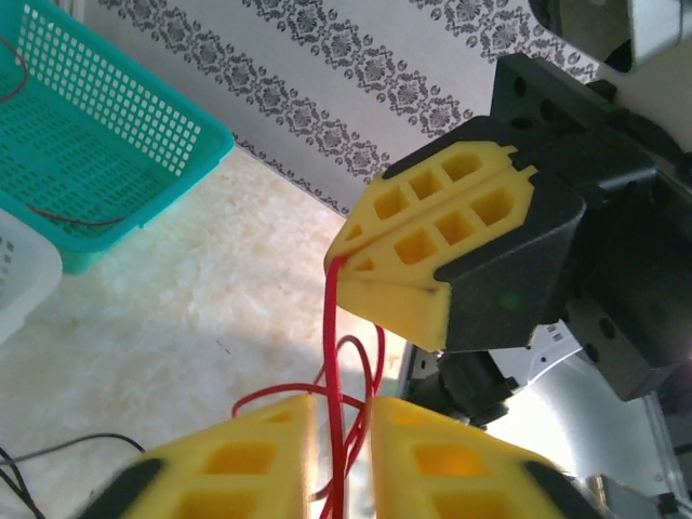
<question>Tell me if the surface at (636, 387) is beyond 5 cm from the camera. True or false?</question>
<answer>true</answer>
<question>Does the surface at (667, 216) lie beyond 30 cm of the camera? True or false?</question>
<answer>false</answer>
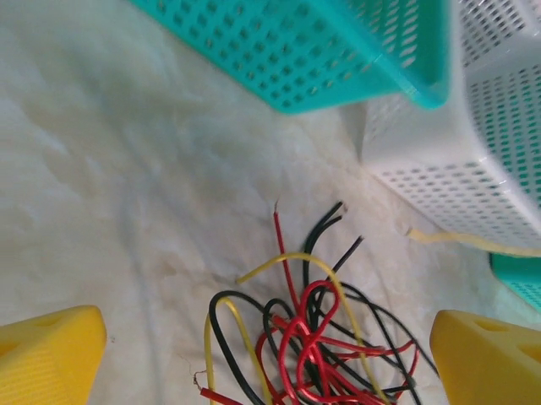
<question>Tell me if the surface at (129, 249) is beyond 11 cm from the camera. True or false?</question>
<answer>true</answer>
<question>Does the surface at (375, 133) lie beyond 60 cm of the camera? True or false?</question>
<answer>false</answer>
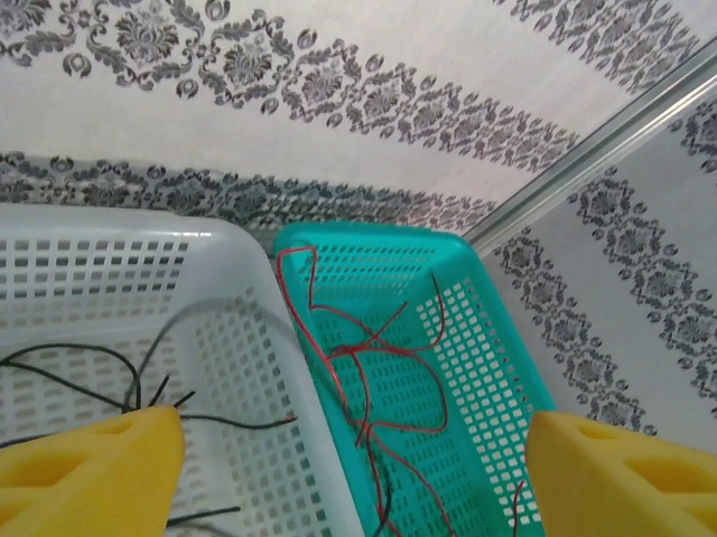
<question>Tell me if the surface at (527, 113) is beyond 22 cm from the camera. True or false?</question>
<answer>true</answer>
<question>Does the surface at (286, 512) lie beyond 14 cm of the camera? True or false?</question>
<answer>true</answer>
